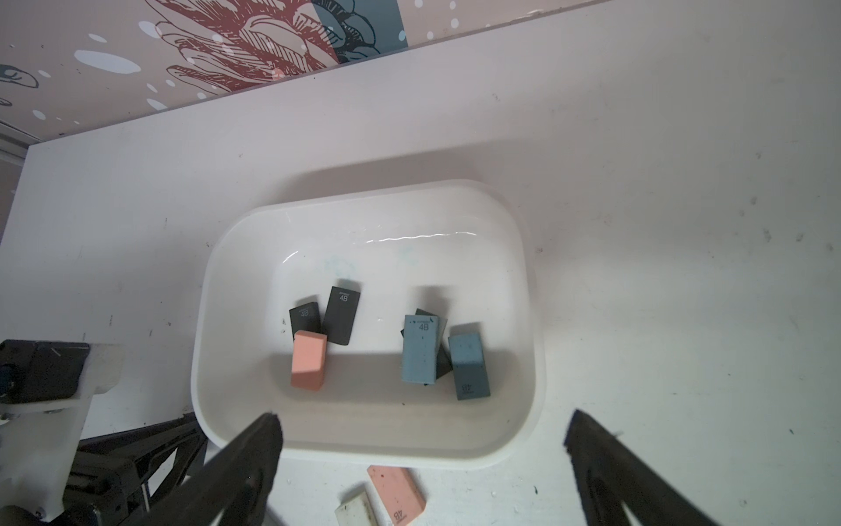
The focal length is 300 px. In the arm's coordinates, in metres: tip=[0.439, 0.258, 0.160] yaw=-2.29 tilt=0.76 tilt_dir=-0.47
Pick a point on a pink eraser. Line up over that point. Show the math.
Pink eraser: pixel (398, 492)
Where the gripper would land: (464, 382)
Error right in the picture ≈ -0.051 m
Error up in the picture ≈ -0.074 m
Picture right, in the arm's axes = (cos(yaw), sin(yaw)) = (cos(-2.29), sin(-2.29)) = (-0.659, -0.752)
Picture up, in the arm's axes = (-sin(yaw), cos(yaw)) = (0.752, -0.659)
Move = error right × picture right + error up × picture up = -0.051 × (-0.659, -0.752) + (-0.074) × (0.752, -0.659) = (-0.022, 0.087) m
Goal = tip + move = (0.439, 0.258) + (-0.022, 0.087) = (0.417, 0.345) m
Distance to move = √((-0.022)² + 0.087²) = 0.090 m
Already lined up (within 0.02 m)? 0.090 ≥ 0.02, so no
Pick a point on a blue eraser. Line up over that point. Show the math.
Blue eraser: pixel (465, 344)
Where the gripper would land: (464, 382)
Error right in the picture ≈ 0.002 m
Error up in the picture ≈ 0.025 m
Picture right, in the arm's axes = (cos(yaw), sin(yaw)) = (cos(-2.29), sin(-2.29)) = (-0.659, -0.752)
Picture up, in the arm's axes = (-sin(yaw), cos(yaw)) = (0.752, -0.659)
Move = error right × picture right + error up × picture up = 0.002 × (-0.659, -0.752) + 0.025 × (0.752, -0.659) = (0.017, -0.018) m
Goal = tip + move = (0.439, 0.258) + (0.017, -0.018) = (0.456, 0.240) m
Distance to move = √(0.017² + (-0.018)²) = 0.025 m
Already lined up (within 0.02 m)? 0.025 ≥ 0.02, so no
